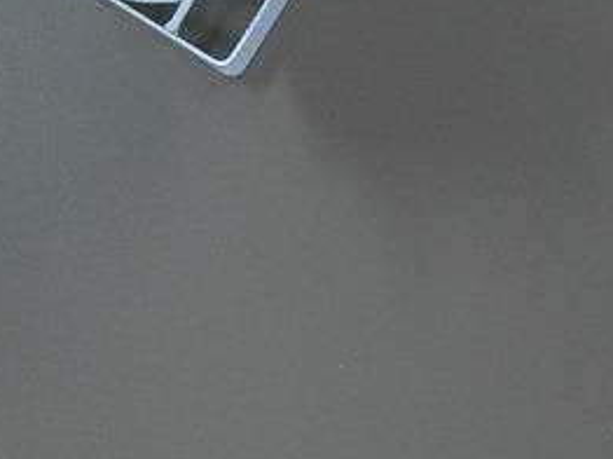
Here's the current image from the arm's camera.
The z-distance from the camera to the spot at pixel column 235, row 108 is 410 mm.
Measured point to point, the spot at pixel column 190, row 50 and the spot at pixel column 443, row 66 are 90 mm apart.
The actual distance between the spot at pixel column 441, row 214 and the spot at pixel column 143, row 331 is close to 116 mm.
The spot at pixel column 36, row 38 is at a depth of 430 mm.
